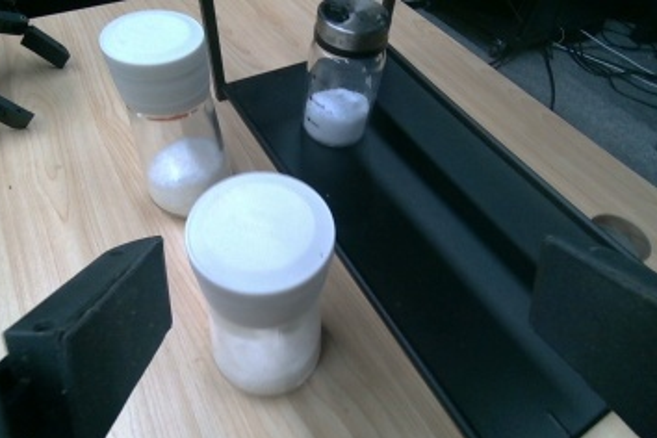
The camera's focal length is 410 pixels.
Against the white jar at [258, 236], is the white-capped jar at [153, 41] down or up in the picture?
up

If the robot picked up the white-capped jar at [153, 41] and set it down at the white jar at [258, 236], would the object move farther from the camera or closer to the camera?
closer

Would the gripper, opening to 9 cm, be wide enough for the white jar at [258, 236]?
yep

